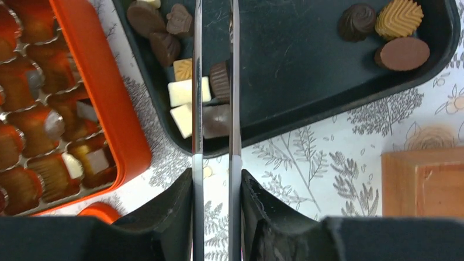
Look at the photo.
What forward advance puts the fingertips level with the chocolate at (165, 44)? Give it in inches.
5 in.
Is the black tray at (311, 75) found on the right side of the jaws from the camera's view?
Yes.
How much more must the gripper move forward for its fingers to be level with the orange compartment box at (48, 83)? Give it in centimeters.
10 cm.
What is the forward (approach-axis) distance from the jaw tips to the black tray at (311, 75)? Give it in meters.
0.11 m.
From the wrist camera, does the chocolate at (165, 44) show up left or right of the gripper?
Left.
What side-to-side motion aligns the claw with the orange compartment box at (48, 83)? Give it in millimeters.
Left by 147 mm.
